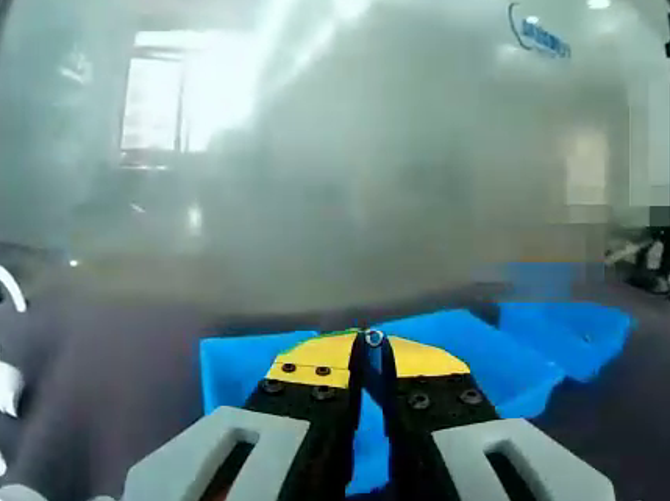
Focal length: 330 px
The 3D distance between point <125, 283> and point <434, 42> comes to 0.593 m.
The estimated depth of point <125, 283> from the camera is 0.401 m.
The estimated depth of point <603, 362> from the camera is 0.280 m.
Seen from the camera, of point <308, 312> and point <142, 330> the further one is point <308, 312>.
Measured from the camera, point <473, 170> is 0.529 m away.
Relative to the camera, point <661, 127> sits at a depth of 0.862 m.
